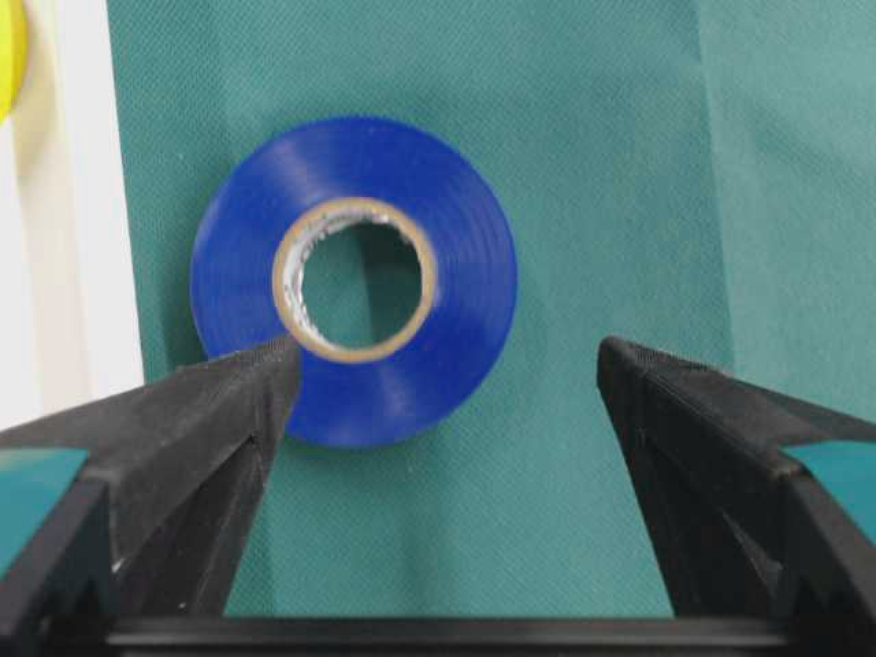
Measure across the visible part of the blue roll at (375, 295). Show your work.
Physical size ≈ 7.1 cm
Endpoints: (241, 166), (473, 389)
Size in pixels = √((473 - 241)² + (389 - 166)²) = 322 px
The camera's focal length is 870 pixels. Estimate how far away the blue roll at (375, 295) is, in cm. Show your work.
Depth = focal length × physical size / size in pixels = 870 × 7.1 / 322 = 19.2 cm
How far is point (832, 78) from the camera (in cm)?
20.9
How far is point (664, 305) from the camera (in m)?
0.208
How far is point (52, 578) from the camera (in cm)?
9.0
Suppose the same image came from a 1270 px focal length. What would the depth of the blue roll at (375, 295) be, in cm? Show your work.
Depth = focal length × physical size / size in pixels = 1270 × 7.1 / 322 = 28.0 cm
